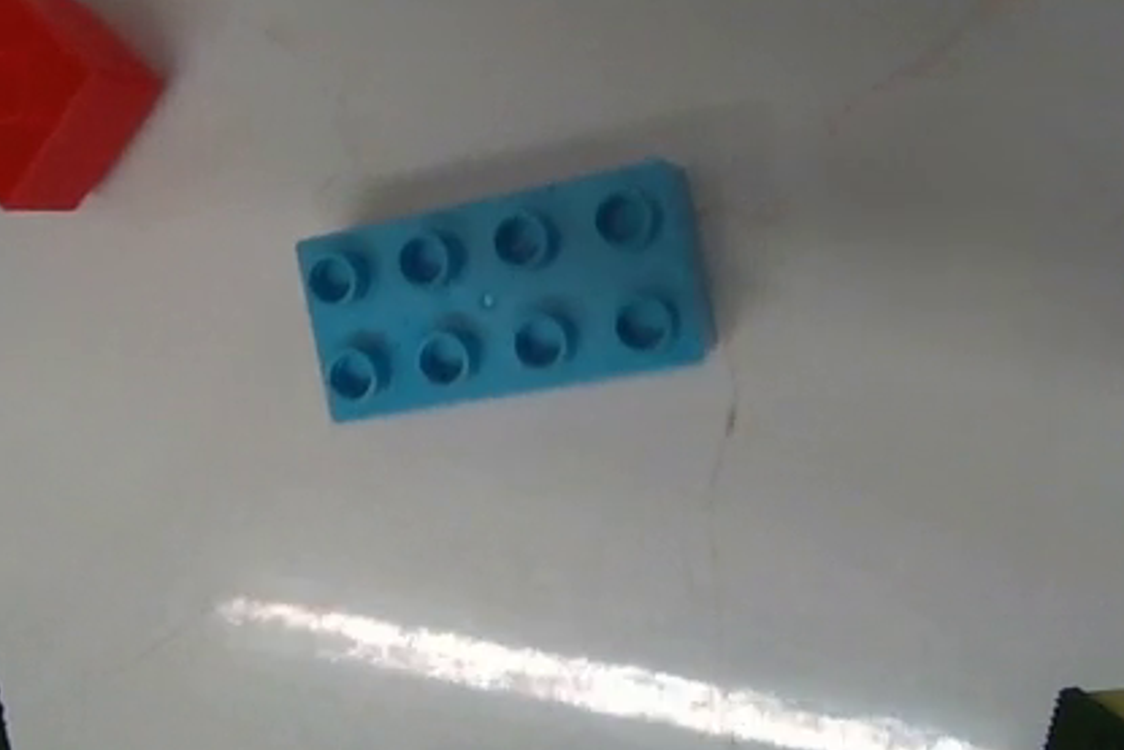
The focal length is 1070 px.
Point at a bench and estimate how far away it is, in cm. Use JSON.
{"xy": [1006, 31], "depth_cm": 16.0}
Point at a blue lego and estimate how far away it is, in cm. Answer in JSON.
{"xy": [505, 288], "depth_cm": 16.8}
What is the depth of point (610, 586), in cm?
18.9
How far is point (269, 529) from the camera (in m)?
0.207
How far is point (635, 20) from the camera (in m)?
0.176
